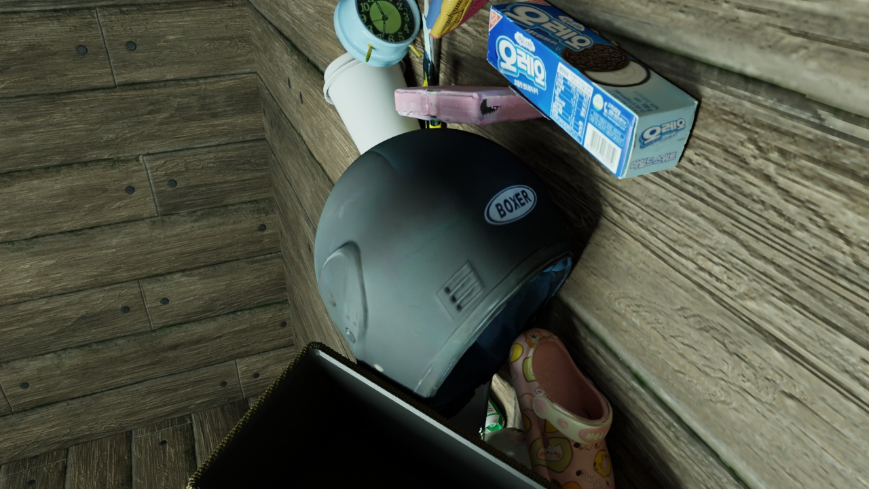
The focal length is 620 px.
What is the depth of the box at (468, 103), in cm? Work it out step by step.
Endpoints: (395, 109), (540, 113)
Physical span ~ 16.1 cm
Span in pixels = sqrt((540 - 395)**2 + (113 - 109)**2) = 145 px
Distance = focal length * physical span / span in pixels = 620 * 16.1 / 145 = 68.8 cm
